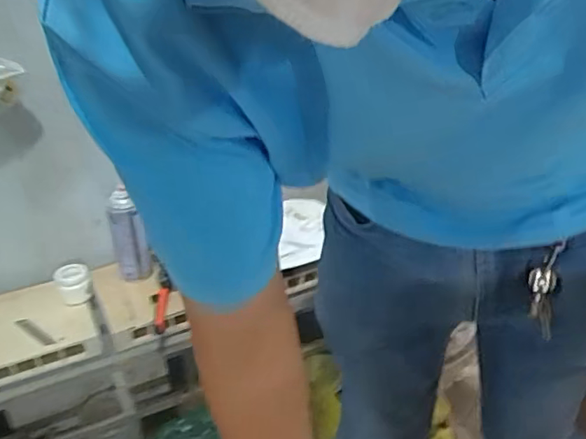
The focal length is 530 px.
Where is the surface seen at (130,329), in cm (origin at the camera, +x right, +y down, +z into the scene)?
(-27.5, 18.7, 87.8)

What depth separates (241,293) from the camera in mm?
357

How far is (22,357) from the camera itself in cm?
83.3

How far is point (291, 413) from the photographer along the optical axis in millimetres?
439

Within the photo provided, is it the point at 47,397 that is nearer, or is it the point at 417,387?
the point at 417,387

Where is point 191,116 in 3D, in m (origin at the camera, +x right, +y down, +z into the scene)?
(-0.051, -0.052, 0.267)

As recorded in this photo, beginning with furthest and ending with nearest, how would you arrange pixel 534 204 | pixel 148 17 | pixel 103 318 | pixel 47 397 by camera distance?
pixel 47 397, pixel 103 318, pixel 534 204, pixel 148 17

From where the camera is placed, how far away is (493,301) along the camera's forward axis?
1.921 ft

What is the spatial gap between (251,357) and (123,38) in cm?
26.9

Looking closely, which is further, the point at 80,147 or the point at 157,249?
the point at 80,147

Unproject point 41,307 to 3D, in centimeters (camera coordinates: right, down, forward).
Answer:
(-44.2, 15.5, 90.0)

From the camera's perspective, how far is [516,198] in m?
0.547

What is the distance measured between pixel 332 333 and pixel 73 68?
47.8 centimetres

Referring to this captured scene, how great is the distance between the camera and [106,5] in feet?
0.796

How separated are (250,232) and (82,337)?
2.073 feet

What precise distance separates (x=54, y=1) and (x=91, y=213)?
2.651ft

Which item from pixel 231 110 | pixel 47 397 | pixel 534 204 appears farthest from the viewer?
pixel 47 397

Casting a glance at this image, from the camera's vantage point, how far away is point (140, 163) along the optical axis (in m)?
0.292

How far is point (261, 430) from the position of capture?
0.429 metres

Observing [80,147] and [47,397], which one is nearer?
[80,147]

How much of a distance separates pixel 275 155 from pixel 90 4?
0.129 m

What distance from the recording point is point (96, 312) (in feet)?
2.965

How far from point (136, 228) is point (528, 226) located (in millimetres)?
646
